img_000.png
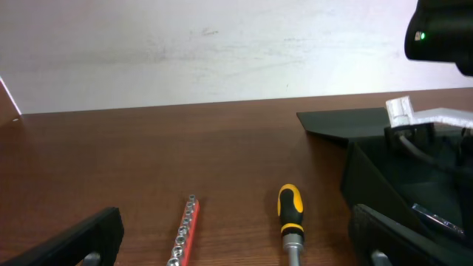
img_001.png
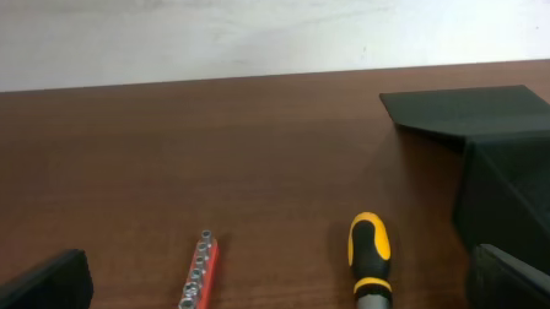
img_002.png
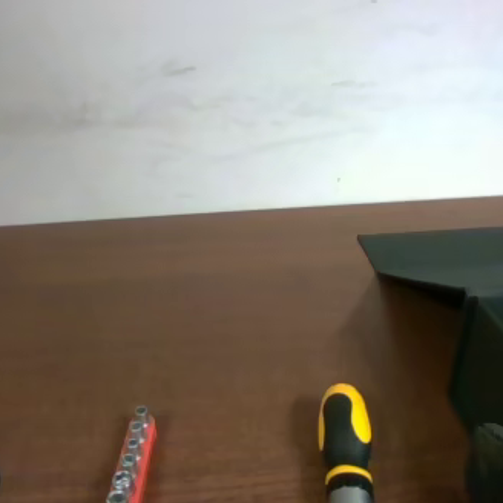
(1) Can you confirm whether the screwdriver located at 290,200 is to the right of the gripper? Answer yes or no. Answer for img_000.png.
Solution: Yes
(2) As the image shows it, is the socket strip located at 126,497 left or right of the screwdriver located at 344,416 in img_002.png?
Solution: left
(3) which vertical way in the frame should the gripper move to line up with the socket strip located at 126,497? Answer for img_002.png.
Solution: down
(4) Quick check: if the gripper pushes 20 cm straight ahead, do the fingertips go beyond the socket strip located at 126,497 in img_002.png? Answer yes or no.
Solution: Yes
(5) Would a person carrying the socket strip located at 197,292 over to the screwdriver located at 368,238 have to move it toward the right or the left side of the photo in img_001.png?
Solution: right
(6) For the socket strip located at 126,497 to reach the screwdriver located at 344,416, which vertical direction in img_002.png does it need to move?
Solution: up
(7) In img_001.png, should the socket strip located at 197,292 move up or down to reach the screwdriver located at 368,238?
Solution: up
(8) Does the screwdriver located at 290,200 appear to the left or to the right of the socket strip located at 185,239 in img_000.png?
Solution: right
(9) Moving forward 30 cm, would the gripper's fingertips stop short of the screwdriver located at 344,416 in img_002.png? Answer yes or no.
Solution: No
